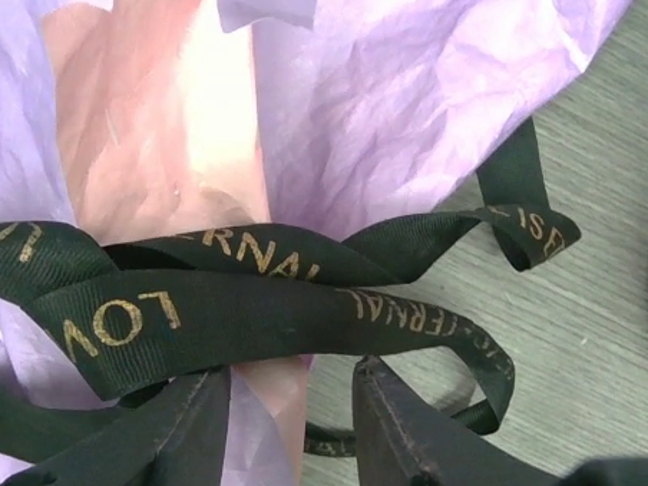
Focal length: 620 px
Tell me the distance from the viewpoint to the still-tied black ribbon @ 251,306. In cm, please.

Maybe 14.2 cm.

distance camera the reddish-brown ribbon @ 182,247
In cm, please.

I can't spot any reddish-brown ribbon.

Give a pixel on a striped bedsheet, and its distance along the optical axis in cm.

I can't answer that: there isn't a striped bedsheet in the photo.

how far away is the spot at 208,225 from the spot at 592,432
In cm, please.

Best guess: 17.9 cm.

